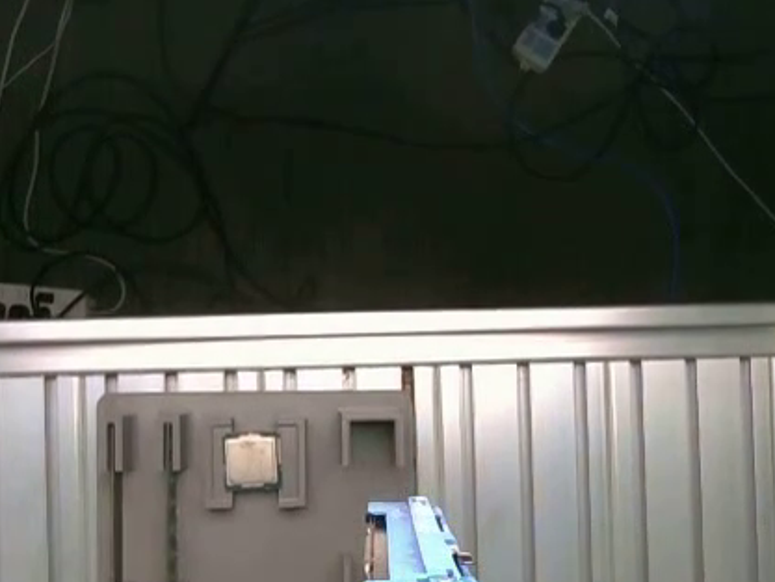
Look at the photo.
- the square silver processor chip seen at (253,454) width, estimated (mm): 33
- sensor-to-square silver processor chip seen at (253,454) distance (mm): 473
